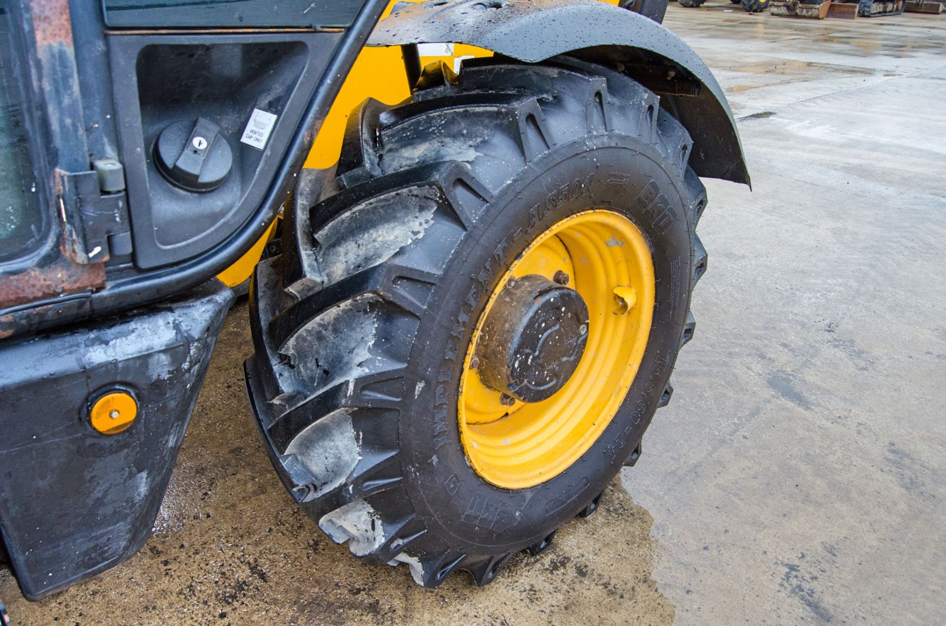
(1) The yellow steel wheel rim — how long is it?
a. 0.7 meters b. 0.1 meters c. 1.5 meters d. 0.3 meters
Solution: a
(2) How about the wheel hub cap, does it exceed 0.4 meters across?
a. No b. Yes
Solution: a
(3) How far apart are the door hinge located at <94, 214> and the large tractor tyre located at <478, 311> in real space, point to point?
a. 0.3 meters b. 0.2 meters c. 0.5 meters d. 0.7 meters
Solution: d
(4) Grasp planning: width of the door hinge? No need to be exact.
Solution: 0.1 meters
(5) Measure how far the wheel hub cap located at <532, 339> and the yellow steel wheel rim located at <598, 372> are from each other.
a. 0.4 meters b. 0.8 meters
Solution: a
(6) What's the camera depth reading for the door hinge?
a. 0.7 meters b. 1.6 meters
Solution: b
